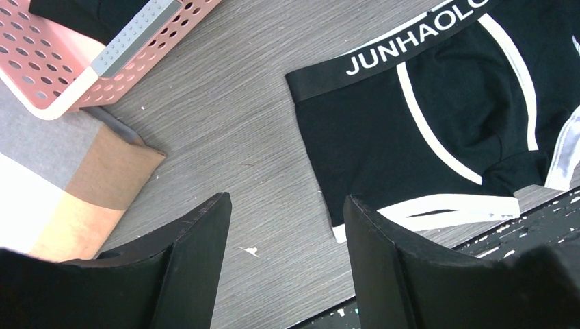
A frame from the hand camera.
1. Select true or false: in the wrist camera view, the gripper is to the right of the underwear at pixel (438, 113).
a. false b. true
a.
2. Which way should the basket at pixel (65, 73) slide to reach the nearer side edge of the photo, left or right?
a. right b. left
b.
